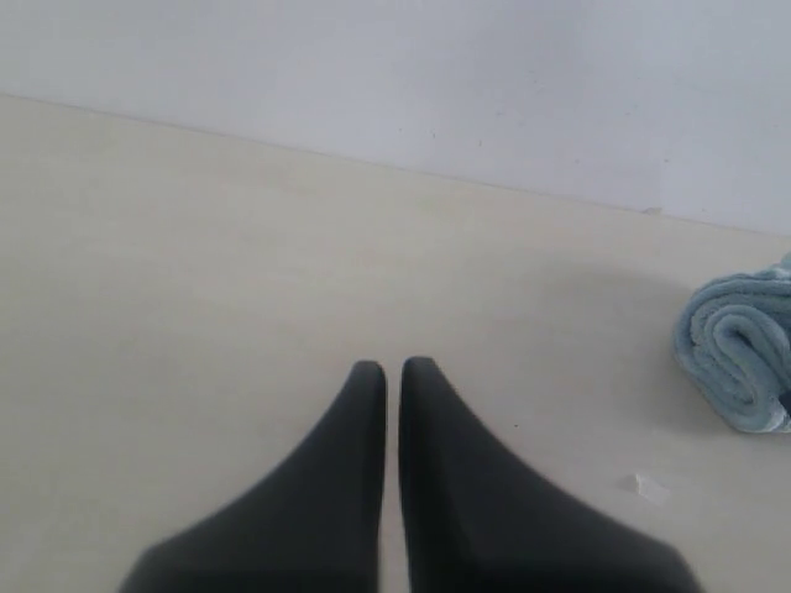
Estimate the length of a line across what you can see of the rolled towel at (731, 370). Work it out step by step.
True span ~ 9.9 cm
Edge pixels: (731, 276), (731, 426)
Span in pixels = 426 - 276 = 150 px
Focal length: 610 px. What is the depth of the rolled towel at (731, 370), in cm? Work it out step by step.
Depth = focal length * true span / span in pixels = 610 * 9.9 / 150 = 40.3 cm
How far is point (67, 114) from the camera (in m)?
0.609
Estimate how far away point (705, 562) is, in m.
0.316
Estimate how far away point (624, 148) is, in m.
0.623
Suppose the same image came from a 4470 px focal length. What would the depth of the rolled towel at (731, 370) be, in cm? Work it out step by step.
Depth = focal length * true span / span in pixels = 4470 * 9.9 / 150 = 295.0 cm
